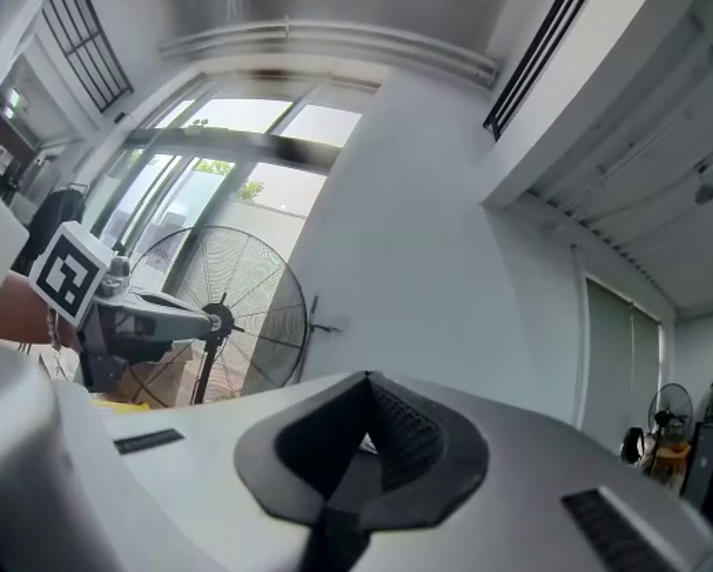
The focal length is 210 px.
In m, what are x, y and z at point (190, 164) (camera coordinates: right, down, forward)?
(-1.804, -1.257, 1.715)

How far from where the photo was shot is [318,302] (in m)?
1.122

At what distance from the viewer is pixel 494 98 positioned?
1.847m

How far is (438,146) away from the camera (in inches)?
60.87

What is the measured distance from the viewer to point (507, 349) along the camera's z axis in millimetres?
1124

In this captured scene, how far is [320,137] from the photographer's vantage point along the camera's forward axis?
1884 mm

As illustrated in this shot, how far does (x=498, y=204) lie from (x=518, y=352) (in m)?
1.113

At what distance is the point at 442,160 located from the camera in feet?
4.916

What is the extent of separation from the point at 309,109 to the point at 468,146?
6.310ft

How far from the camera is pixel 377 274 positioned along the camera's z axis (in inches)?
46.80

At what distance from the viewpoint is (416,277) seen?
3.944ft

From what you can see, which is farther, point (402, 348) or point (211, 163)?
point (211, 163)

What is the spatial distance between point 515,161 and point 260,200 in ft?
6.487

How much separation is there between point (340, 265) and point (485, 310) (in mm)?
947

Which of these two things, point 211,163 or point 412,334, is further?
point 211,163

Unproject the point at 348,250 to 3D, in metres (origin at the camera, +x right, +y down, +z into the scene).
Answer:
(-0.046, -0.211, 1.215)

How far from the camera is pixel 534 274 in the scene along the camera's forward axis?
1285 millimetres

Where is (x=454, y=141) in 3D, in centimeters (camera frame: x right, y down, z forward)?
(92.5, -137.9, 159.8)

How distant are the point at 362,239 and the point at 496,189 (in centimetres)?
106.8

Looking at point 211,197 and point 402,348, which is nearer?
point 402,348

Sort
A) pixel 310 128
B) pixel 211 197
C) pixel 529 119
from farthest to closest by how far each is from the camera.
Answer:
pixel 310 128 > pixel 211 197 > pixel 529 119

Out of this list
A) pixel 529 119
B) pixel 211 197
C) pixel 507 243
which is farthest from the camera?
pixel 211 197

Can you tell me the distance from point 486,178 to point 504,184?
266 mm
